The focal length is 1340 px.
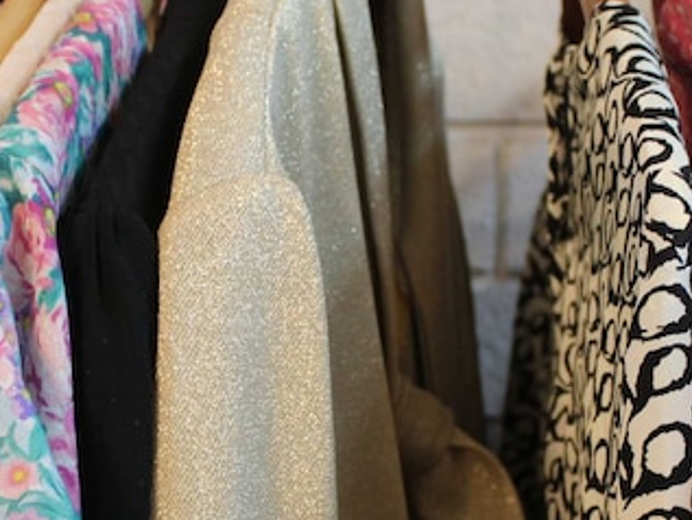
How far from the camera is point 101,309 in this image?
44cm

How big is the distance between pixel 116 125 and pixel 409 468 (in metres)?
0.21

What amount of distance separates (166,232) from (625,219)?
6.5 inches

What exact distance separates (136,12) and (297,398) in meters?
0.18

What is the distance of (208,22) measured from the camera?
0.55 metres

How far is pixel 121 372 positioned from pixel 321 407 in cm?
7

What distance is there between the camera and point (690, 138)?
2.02ft

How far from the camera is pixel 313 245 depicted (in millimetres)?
467

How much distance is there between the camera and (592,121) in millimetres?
568

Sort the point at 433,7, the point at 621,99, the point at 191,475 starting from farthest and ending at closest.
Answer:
the point at 433,7, the point at 621,99, the point at 191,475

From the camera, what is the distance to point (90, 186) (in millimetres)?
475

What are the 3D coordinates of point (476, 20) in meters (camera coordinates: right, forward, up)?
(0.09, 0.95, 0.17)

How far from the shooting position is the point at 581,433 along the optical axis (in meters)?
0.55

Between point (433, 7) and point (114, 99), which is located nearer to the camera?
point (114, 99)

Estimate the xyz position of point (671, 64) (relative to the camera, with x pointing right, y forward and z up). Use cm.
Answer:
(15, 63, 9)

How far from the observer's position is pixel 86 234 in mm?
449

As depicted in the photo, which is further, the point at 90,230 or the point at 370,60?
the point at 370,60

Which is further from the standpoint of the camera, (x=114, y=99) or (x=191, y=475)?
(x=114, y=99)

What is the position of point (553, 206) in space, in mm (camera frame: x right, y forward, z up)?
(106, 687, 27)

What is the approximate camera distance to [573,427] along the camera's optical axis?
23.0 inches

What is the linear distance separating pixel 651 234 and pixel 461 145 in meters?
0.51

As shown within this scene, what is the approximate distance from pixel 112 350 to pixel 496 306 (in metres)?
0.57

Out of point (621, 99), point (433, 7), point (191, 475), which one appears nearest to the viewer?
point (191, 475)
